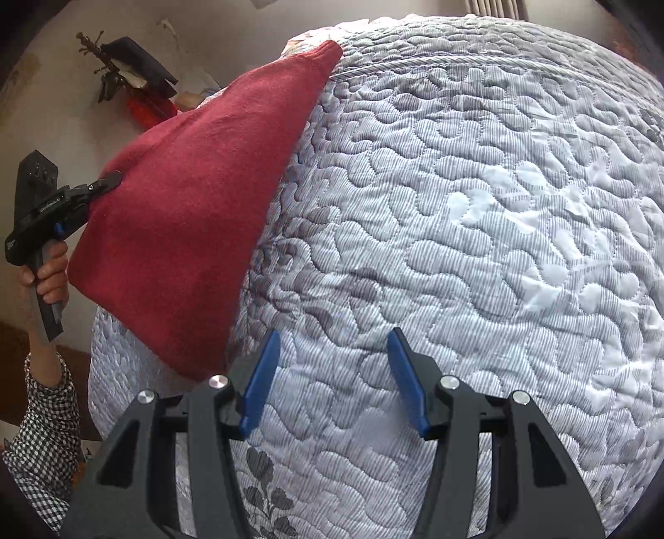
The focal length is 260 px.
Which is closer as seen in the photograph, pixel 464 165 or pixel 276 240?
pixel 464 165

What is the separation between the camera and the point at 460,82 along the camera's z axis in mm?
156

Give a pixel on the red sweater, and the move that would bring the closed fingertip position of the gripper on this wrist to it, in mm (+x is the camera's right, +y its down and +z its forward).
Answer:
(199,199), offset (-95, -89, 29)

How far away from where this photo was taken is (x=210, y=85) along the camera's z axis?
71.55 inches

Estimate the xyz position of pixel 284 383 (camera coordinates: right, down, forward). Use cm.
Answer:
(-3.3, 7.4, 15.8)

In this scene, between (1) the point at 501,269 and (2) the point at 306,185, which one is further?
(2) the point at 306,185

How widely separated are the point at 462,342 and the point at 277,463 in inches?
5.85

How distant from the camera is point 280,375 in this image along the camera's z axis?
16.1 cm

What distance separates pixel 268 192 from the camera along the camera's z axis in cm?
19.7

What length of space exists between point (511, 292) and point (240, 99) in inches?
9.85

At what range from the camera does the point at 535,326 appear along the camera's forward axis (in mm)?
105

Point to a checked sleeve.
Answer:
[46,419]

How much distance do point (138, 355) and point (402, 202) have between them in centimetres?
33.9

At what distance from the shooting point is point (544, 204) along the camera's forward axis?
4.57 inches

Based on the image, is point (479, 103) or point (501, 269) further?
point (479, 103)

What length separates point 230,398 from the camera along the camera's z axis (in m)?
0.074

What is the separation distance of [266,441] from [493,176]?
0.241 m

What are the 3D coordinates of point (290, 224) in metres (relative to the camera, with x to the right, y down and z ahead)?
(-0.035, -0.041, 0.208)

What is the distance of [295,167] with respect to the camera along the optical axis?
0.771 feet
